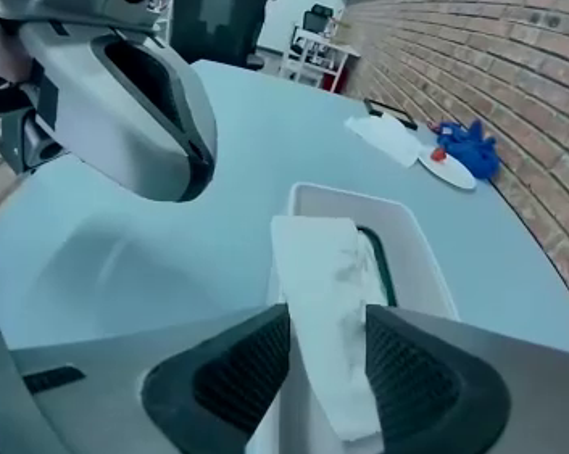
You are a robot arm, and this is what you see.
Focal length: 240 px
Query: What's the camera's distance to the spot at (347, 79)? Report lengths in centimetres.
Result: 201.3
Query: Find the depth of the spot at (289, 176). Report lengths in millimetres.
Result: 320
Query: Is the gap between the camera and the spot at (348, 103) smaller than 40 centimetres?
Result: No.
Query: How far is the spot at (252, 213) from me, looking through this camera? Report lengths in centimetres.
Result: 26.3
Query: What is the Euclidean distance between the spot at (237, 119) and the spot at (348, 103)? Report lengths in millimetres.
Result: 364
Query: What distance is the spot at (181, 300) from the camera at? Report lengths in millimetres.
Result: 188
